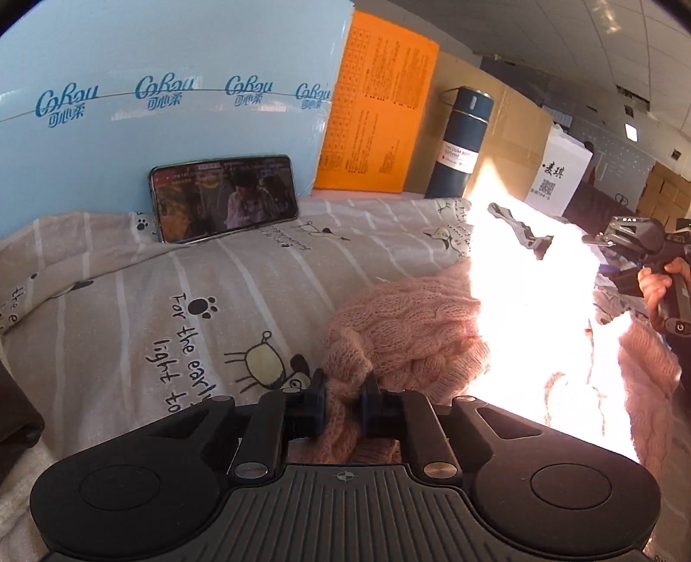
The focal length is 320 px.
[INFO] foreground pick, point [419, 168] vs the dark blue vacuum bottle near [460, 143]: dark blue vacuum bottle near [460, 143]
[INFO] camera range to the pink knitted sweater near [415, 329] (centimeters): 16.9
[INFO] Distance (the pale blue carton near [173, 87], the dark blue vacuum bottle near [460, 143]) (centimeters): 41.4
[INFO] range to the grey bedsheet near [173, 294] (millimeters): 179
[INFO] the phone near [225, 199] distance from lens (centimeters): 27.4
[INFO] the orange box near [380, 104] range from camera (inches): 16.2
